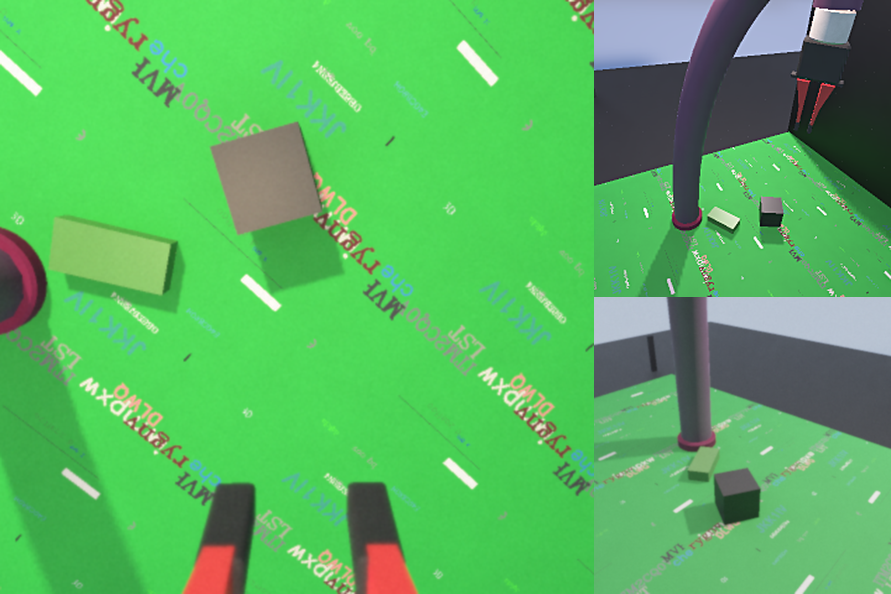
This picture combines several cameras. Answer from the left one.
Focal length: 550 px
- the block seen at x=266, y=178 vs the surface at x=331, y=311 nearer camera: The block seen at x=266, y=178
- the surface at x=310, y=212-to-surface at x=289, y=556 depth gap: 5.3 inches
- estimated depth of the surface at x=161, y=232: 18.3 inches
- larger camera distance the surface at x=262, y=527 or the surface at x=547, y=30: The surface at x=262, y=527
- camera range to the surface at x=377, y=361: 18.9 inches
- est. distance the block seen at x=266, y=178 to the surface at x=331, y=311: 5.3 inches
